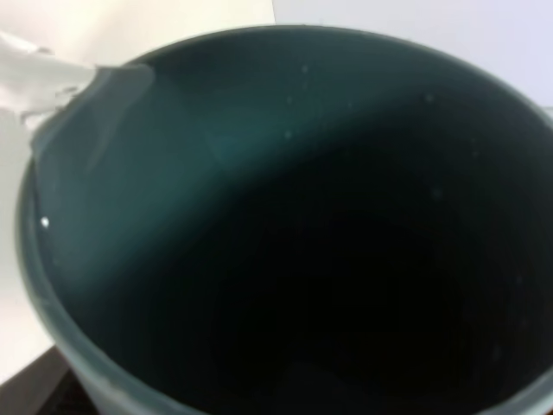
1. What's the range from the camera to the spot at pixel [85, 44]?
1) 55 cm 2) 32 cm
2
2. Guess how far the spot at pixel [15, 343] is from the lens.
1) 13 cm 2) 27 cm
2
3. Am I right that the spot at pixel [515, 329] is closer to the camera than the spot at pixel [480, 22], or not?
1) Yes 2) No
1
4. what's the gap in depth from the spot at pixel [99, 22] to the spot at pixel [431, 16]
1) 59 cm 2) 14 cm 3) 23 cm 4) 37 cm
3
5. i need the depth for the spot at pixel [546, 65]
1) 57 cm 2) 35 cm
1
